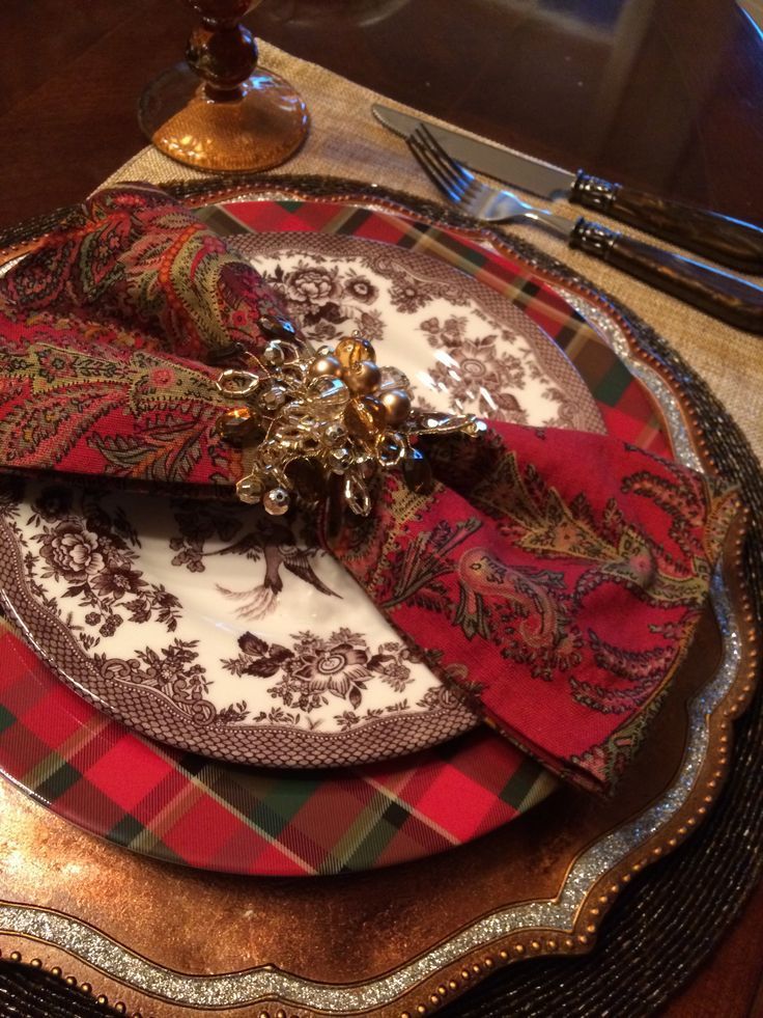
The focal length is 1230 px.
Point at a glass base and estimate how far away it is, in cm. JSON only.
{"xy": [223, 121], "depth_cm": 54.7}
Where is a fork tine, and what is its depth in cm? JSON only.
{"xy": [431, 167], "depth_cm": 54.1}
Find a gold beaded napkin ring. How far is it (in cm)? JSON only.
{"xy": [327, 423], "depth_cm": 38.2}
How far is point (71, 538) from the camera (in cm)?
40.1
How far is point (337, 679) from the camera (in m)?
0.391
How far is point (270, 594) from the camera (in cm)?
41.2
